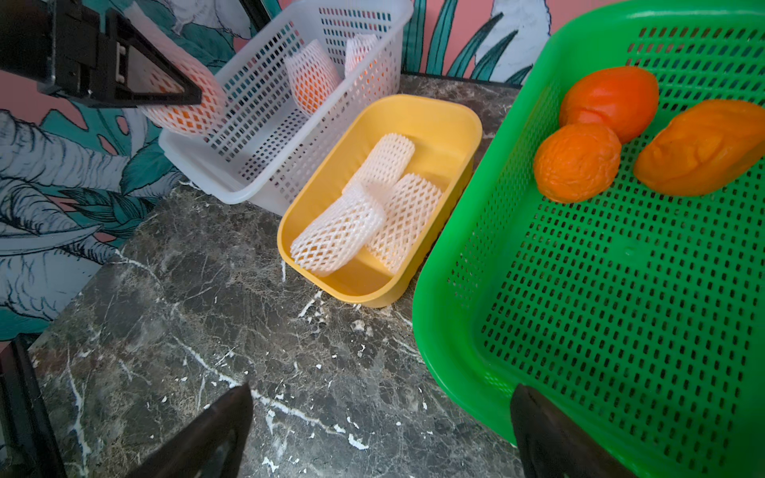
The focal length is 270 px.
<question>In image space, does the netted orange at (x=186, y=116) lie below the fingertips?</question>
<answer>no</answer>
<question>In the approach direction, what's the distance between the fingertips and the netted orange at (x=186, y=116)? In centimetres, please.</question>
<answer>about 23.9 cm</answer>
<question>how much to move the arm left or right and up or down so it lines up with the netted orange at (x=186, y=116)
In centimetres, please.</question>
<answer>left 20.2 cm, then up 7.6 cm</answer>
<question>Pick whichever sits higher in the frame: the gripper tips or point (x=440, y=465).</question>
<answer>the gripper tips</answer>
